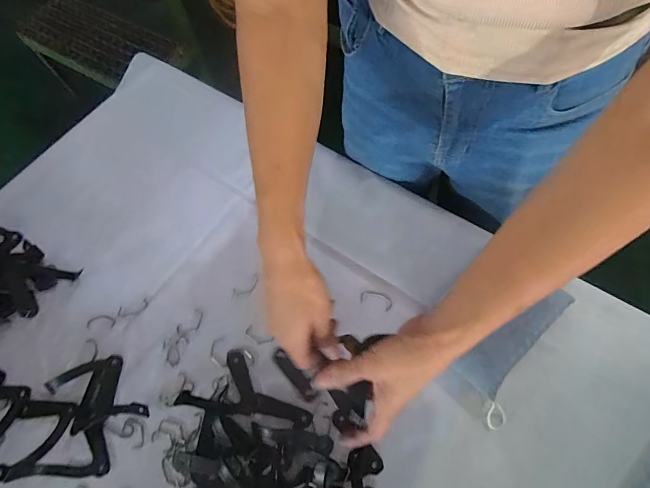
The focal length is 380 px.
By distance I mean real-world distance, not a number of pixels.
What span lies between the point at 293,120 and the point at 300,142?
0.061 ft

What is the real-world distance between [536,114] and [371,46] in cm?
18.2

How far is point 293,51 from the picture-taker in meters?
0.30

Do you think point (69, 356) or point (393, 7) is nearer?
point (393, 7)

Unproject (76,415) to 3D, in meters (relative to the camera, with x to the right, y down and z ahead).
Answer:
(-0.291, 0.201, 0.441)

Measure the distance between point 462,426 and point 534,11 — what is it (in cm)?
39.8

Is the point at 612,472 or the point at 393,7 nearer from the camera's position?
the point at 393,7

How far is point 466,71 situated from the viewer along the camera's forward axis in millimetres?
342

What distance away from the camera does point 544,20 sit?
279 millimetres

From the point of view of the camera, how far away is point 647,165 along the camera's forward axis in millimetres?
225

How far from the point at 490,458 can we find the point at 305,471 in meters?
0.20

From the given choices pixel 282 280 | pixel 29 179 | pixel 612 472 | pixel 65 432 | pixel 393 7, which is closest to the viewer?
pixel 282 280

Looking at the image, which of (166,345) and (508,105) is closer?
(508,105)

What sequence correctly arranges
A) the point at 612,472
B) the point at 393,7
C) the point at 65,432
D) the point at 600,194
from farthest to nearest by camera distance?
the point at 65,432, the point at 612,472, the point at 393,7, the point at 600,194

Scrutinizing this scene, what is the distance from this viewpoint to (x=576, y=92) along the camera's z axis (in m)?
0.37

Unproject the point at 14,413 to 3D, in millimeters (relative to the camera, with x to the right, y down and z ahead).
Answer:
(-367, 201, 447)

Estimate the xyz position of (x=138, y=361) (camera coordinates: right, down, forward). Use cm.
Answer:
(-23.2, 14.7, 47.0)

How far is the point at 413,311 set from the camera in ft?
1.56

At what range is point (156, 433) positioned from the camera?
0.43 m

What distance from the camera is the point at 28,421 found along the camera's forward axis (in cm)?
44.6

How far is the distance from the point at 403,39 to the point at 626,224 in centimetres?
24.3

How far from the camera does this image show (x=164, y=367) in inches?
18.35

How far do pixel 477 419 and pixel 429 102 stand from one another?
349 millimetres
